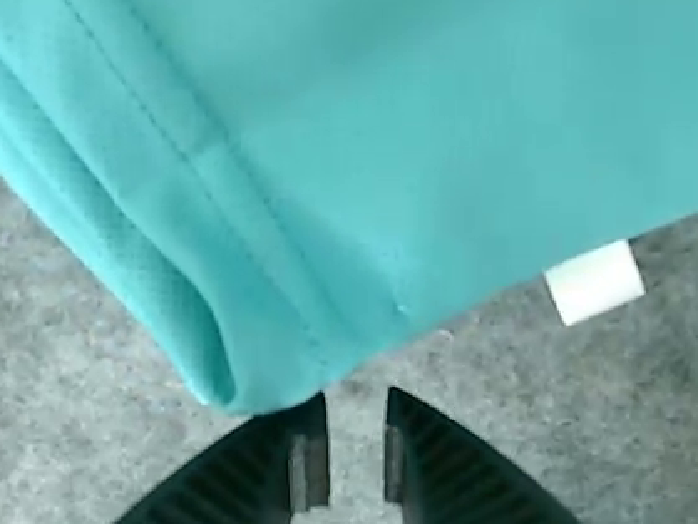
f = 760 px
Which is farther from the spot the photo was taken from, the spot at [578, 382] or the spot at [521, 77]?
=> spot at [578, 382]
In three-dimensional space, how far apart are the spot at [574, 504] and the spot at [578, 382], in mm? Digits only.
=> 31
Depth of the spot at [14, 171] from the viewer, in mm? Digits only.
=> 107
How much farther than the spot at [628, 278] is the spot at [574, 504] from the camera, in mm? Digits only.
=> 28
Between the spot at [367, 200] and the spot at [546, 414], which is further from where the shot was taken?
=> spot at [546, 414]
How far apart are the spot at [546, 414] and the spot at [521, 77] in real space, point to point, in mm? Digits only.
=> 68
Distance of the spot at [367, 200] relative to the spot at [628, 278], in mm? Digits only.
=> 49
